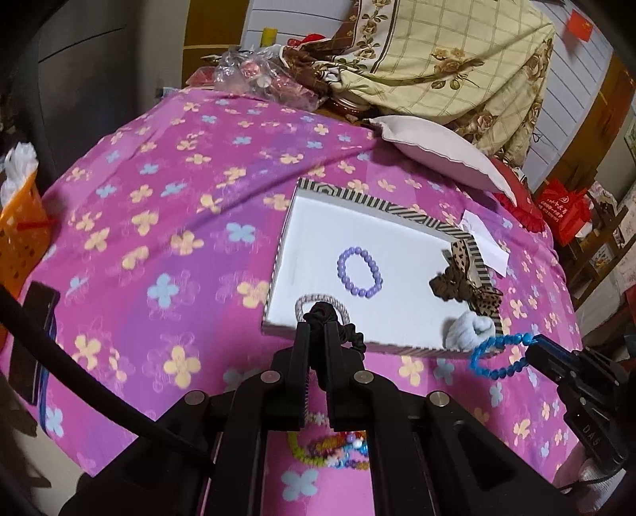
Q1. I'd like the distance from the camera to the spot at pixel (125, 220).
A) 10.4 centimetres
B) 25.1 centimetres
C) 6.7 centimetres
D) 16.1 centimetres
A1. B

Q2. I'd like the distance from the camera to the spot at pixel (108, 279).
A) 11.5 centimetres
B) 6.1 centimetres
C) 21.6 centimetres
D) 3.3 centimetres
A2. C

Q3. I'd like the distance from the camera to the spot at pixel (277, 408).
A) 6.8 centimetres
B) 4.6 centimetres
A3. A

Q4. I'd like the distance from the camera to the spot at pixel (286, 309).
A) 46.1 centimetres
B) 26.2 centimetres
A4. B

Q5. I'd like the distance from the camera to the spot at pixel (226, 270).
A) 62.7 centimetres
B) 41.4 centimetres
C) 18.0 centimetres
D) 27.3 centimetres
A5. D

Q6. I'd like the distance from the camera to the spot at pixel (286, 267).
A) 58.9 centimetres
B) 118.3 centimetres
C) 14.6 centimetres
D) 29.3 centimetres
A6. D

